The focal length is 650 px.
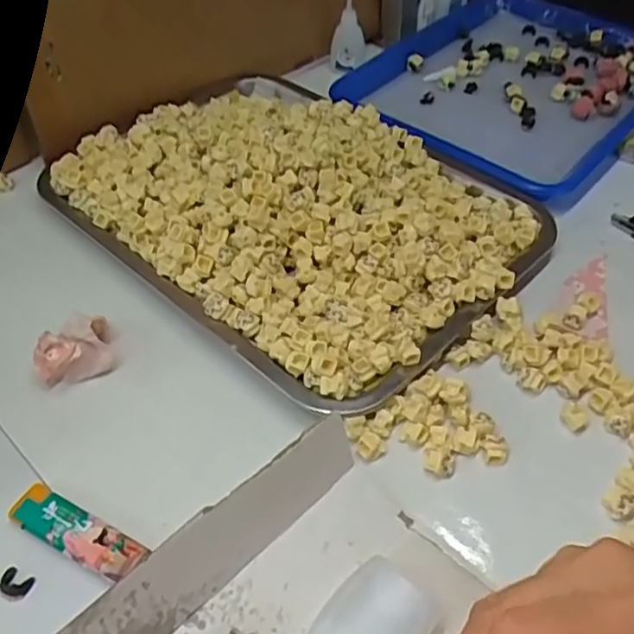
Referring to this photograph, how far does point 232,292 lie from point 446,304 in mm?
141

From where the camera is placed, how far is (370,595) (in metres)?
0.29

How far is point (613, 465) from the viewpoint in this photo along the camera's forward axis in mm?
375

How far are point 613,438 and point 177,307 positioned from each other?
0.28m

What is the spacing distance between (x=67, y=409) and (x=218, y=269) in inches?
5.11

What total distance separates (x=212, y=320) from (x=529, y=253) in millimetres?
236

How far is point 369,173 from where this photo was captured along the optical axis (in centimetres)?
50.6

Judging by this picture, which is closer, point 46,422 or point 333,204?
point 46,422

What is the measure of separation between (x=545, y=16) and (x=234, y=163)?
493 millimetres

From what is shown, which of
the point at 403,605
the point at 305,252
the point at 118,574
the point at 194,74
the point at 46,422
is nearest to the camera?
the point at 403,605

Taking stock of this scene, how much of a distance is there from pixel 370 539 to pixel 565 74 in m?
0.54

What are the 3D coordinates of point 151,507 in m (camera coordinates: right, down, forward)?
(-0.090, 0.104, 0.355)

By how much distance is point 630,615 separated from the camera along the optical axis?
0.636 feet

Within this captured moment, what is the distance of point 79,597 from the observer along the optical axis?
0.32 m

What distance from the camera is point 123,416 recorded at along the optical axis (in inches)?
15.47

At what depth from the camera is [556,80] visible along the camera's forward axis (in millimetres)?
667

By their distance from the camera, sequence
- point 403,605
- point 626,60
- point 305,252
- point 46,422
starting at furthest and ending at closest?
point 626,60, point 305,252, point 46,422, point 403,605

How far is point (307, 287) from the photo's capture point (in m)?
0.45

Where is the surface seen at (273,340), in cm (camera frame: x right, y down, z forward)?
(-2.7, 1.5, 40.5)

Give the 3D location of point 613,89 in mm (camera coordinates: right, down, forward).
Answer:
(288, -221, 632)

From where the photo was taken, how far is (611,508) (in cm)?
35.0

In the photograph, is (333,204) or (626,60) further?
(626,60)

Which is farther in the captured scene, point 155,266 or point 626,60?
point 626,60
